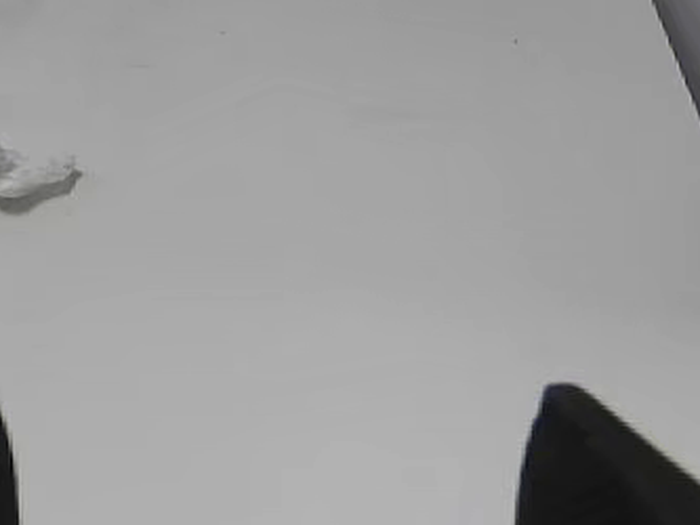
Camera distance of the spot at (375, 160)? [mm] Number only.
435
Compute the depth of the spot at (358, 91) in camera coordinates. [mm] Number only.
459
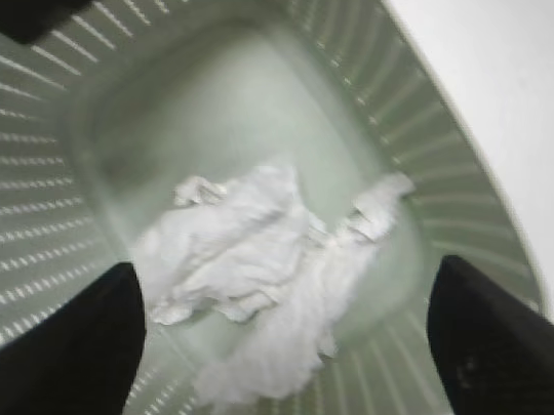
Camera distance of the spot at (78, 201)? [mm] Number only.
268
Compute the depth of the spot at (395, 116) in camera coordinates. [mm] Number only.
247
